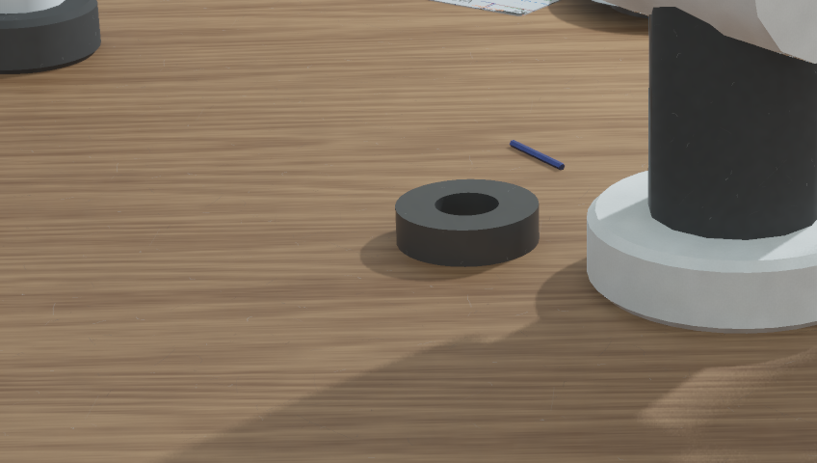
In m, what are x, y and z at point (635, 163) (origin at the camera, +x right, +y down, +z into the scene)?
(0.123, -0.037, 1.190)

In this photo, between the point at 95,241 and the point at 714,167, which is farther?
the point at 95,241

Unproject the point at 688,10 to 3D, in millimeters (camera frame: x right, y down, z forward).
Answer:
(122, -97, 958)

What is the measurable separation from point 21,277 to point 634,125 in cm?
37.4

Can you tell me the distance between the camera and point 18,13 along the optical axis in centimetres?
138.6

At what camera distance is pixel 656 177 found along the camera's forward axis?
100.8 centimetres

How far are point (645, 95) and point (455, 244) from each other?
283mm

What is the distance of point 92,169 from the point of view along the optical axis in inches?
47.71

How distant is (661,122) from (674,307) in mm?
84

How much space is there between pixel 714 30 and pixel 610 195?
12.1 cm

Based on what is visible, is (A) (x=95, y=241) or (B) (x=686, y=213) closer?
(B) (x=686, y=213)

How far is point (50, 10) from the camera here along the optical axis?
1390 mm

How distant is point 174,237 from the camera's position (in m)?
1.11

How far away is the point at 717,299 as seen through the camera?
0.97 meters

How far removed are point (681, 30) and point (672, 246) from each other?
9.7 cm

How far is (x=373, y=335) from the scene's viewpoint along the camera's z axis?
99.1 cm

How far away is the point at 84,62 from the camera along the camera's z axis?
1.40 meters

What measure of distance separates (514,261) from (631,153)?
0.17m

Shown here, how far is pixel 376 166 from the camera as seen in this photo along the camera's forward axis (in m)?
1.20

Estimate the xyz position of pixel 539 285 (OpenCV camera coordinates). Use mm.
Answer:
(62, 25, 1038)

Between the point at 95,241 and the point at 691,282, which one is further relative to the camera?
the point at 95,241
